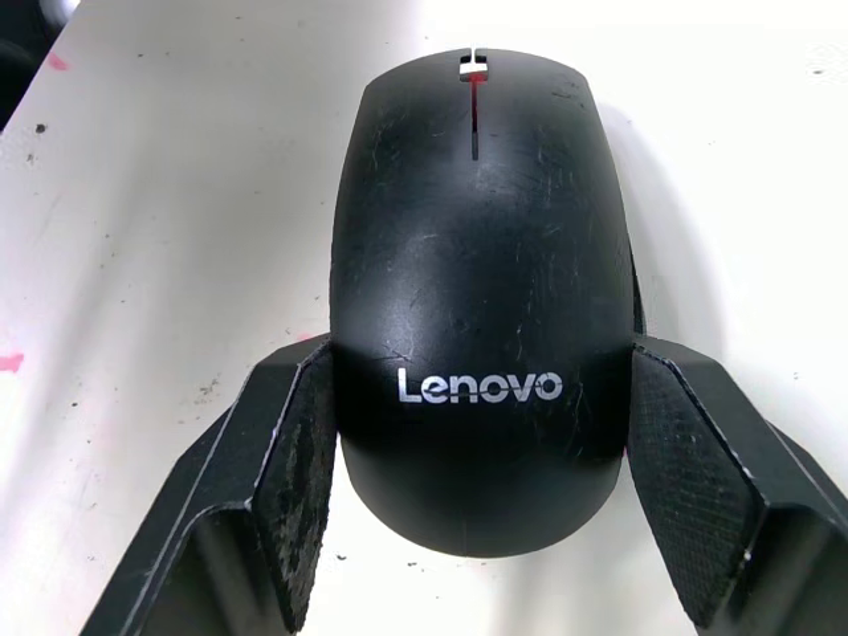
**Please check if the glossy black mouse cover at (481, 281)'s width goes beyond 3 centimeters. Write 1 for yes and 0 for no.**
1

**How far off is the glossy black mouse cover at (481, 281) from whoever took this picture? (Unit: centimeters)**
I'd say 8.5 centimeters.

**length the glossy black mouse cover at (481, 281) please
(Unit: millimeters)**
I'd say 102 millimeters.

